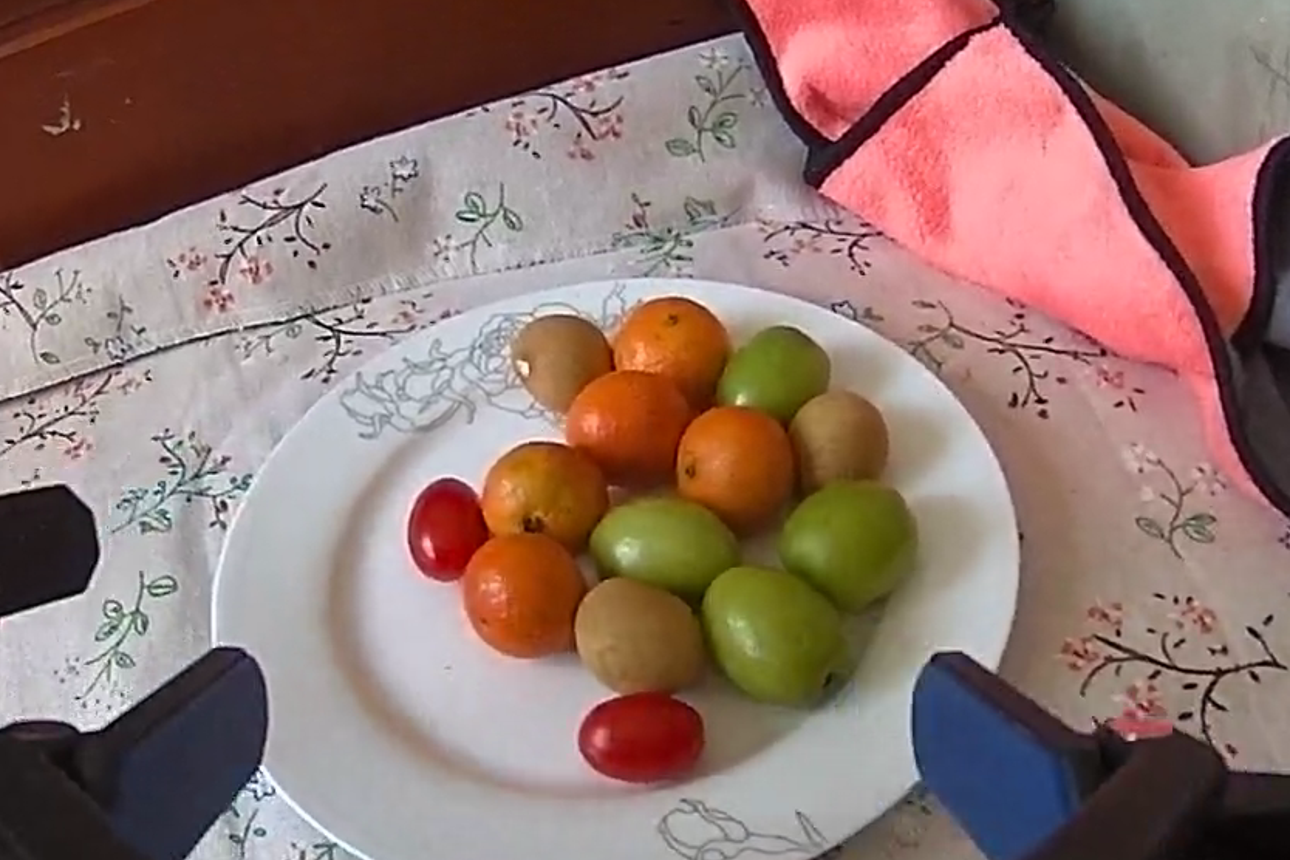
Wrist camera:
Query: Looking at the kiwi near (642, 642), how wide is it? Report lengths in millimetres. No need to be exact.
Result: Close to 28 millimetres.
